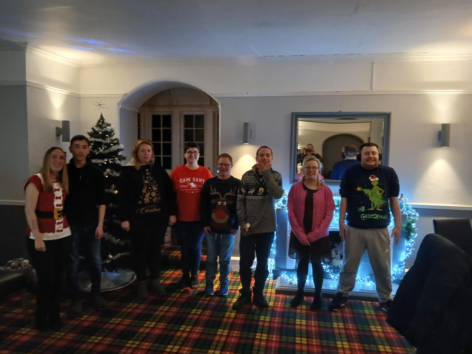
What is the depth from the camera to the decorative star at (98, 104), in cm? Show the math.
Opposite edges: (94, 110), (106, 105)
True size across the line of sight ≈ 14.8 cm
Apparent size = √((106 - 94)² + (110 - 105)²) = 13 px
Focal length ≈ 350 px
Depth = focal length × true size / apparent size = 350 × 14.8 / 13 = 398.5 cm
